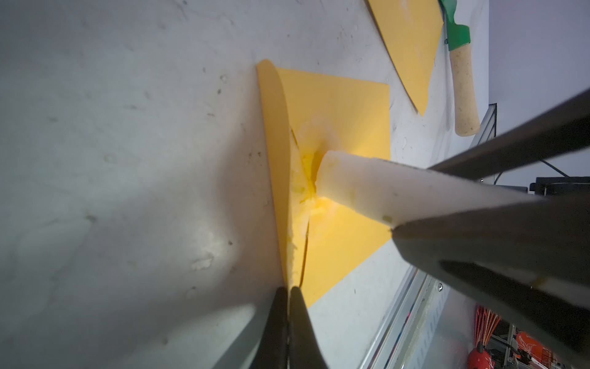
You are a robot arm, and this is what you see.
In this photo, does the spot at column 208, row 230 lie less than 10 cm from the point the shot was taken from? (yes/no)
Yes

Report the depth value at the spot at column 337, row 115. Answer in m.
0.112

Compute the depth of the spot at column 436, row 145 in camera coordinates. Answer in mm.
227

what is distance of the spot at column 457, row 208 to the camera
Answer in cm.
6.5

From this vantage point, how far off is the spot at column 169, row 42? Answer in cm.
6.1

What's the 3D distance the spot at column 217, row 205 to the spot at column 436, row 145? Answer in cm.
24.5

